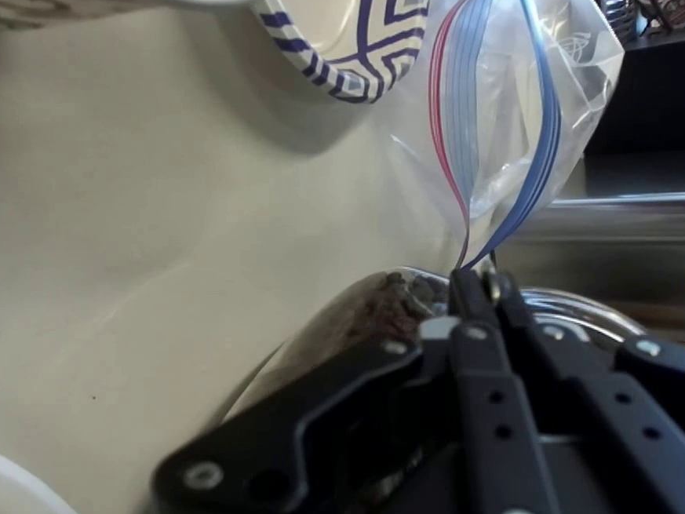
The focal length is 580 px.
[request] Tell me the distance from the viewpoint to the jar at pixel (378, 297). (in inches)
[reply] The camera is 9.0 in from the jar at pixel (378, 297).
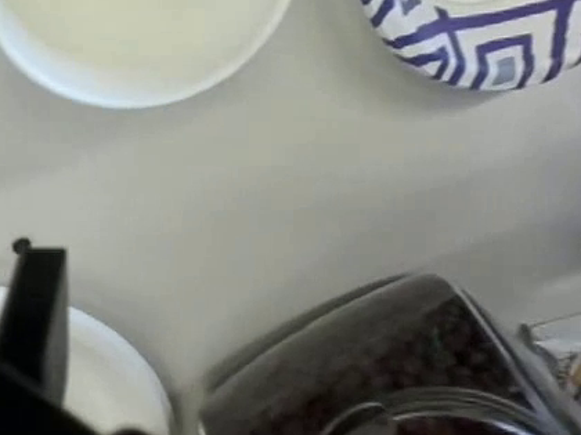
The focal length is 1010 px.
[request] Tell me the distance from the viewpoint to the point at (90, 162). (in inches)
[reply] The camera is 16.5 in from the point at (90, 162).
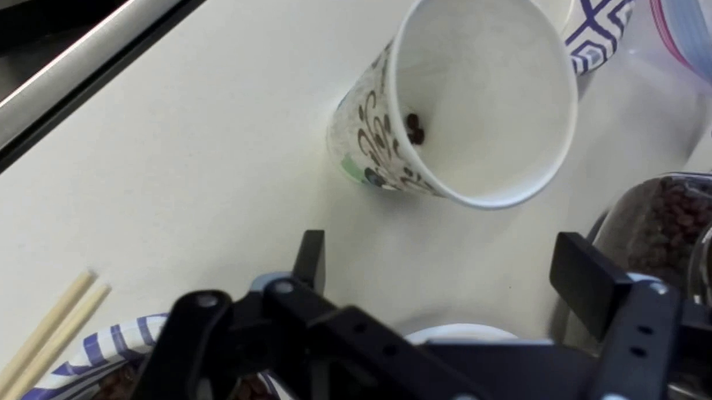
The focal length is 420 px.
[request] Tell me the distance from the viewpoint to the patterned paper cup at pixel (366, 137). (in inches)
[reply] The camera is 7.1 in from the patterned paper cup at pixel (366, 137).
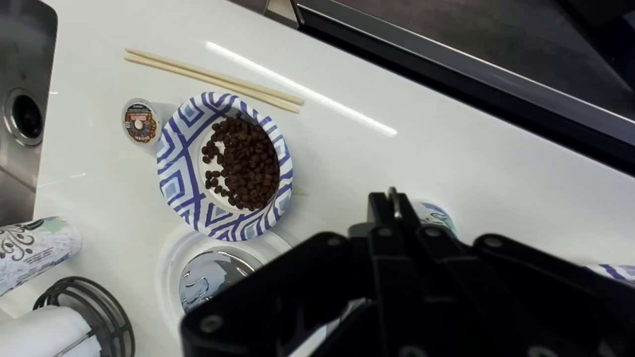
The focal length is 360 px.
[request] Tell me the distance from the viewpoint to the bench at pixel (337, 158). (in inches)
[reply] The camera is 14.3 in from the bench at pixel (337, 158).
